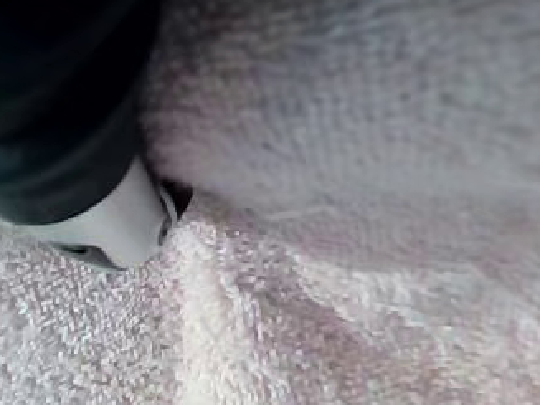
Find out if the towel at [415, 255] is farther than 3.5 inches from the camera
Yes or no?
Yes.
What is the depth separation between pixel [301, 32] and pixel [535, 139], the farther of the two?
1.5 inches.
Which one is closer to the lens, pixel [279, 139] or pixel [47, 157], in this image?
Pixel [47, 157].
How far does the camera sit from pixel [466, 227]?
5.2 inches.
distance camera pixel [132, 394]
4.2 inches.
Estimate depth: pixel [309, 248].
4.7 inches.
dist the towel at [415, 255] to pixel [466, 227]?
0.6 inches.
